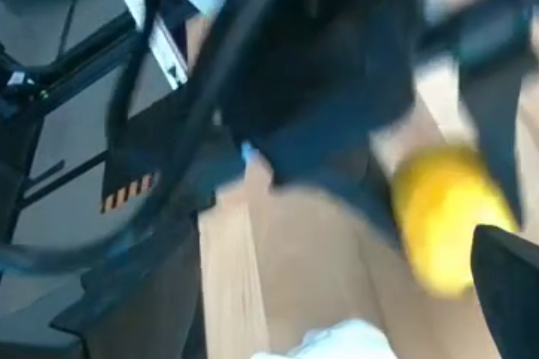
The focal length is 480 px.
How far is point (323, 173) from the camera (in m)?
0.187
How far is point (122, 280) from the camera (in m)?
0.073
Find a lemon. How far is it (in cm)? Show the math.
Pixel: (448, 198)
Endpoints: (404, 240), (500, 192)
Apparent size = √((500 − 404)² + (240 − 192)²) = 107 px
True size ≈ 4.2 cm
Distance = focal length × true size / apparent size = 480 × 4.2 / 107 = 18.8 cm
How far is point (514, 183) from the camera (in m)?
0.190
